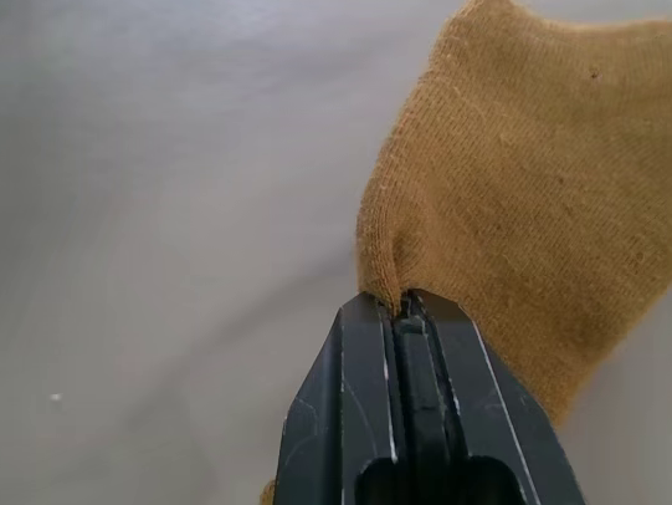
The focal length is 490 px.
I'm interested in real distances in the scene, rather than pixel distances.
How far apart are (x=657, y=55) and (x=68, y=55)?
22.9cm

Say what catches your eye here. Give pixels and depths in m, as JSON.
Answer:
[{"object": "sock", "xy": [547, 182], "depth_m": 0.112}]

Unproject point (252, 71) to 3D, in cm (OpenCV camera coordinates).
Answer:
(-3.3, -7.1, 19.3)

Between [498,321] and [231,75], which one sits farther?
[231,75]

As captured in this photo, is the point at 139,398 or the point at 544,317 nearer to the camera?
the point at 544,317

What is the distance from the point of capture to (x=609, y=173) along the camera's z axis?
4.40 inches

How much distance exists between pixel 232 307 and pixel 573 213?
3.85 inches

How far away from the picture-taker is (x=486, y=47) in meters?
0.117

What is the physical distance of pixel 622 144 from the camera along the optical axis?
4.51 inches

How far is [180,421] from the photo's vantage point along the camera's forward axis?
13.9 cm

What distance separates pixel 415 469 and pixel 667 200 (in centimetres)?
8.9

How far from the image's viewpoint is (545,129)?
11.7 cm

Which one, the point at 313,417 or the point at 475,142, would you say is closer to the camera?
the point at 313,417

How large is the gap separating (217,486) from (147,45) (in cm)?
18.1

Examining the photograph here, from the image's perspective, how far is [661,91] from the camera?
0.119 meters

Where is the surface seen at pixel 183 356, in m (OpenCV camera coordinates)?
(-0.046, 0.031, 0.148)

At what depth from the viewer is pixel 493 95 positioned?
116 mm

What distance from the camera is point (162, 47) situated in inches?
8.29
